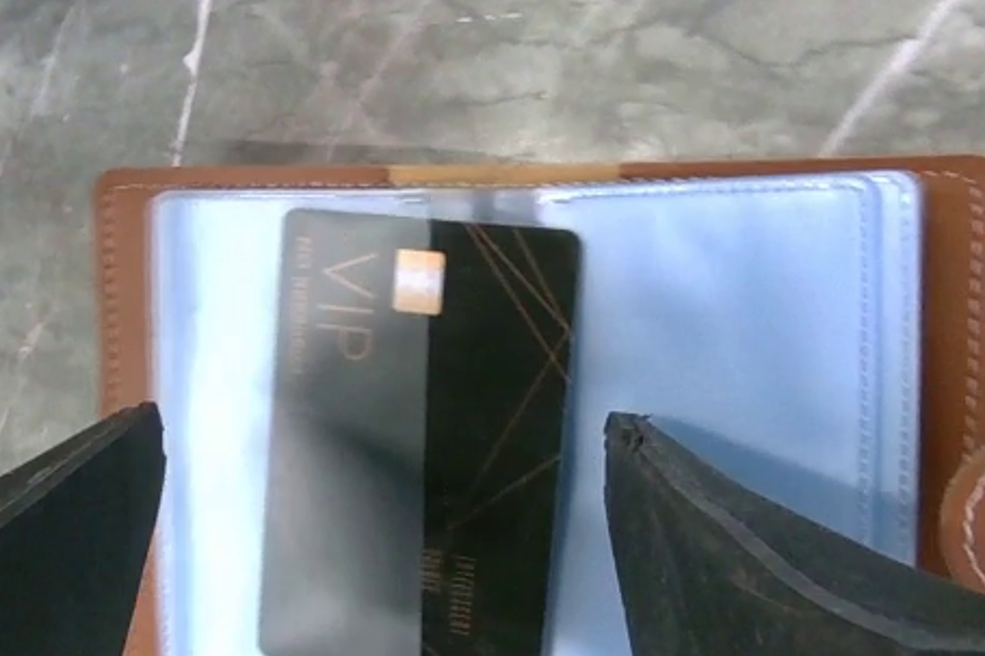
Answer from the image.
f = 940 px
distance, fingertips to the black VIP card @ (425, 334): 0.02 meters
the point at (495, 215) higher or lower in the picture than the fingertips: higher
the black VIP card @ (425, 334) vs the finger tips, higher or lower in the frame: higher
